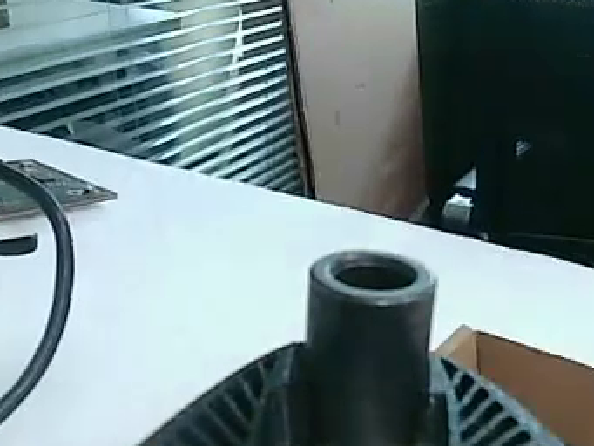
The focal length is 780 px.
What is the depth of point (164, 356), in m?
0.392
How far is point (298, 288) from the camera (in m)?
0.444
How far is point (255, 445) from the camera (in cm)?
10.6
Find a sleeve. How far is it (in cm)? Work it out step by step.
Pixel: (370, 373)
Edges: (303, 376), (428, 382)
Span in the image = sqrt((428 - 303)^2 + (382 - 376)^2) = 125 px
Real span: about 2.0 cm
Depth = focal length * real span / span in the image = 780 * 2.0 / 125 = 12.5 cm
